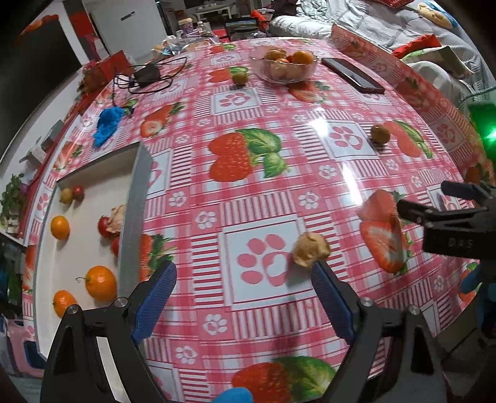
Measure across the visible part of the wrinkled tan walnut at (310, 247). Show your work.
Physical size ≈ 2.7 cm
Edge pixels: (293, 258), (325, 239)
Apparent size = √((325 - 293)² + (258 - 239)²) = 37 px
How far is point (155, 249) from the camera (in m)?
0.17
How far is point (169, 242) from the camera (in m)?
0.17
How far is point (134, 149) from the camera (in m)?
0.20
